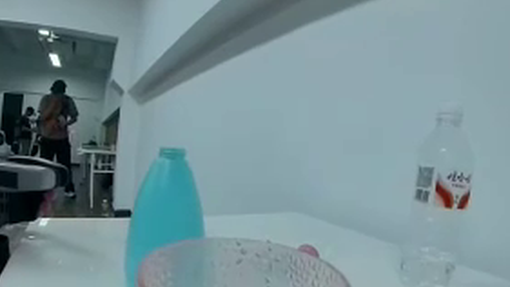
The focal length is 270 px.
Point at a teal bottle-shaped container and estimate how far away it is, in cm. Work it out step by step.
Location: (167, 209)
Edge pixels: (133, 215), (203, 227)
Span in pixels = √((203 − 133)² + (227 − 215)²) = 71 px
True span ≈ 6.7 cm
Depth = focal length × true span / span in pixels = 270 × 6.7 / 71 = 25.5 cm
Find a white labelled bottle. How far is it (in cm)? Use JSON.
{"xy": [429, 251], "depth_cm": 28.8}
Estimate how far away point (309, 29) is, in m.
0.787
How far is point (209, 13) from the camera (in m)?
1.096
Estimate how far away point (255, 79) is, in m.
1.043
